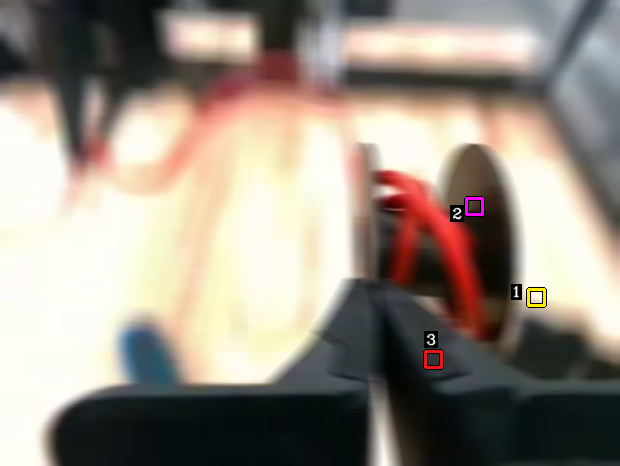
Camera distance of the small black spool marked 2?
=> Maybe 12.4 centimetres.
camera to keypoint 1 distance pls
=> About 37.1 centimetres from the camera.
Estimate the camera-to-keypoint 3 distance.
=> The depth is 6.4 centimetres.
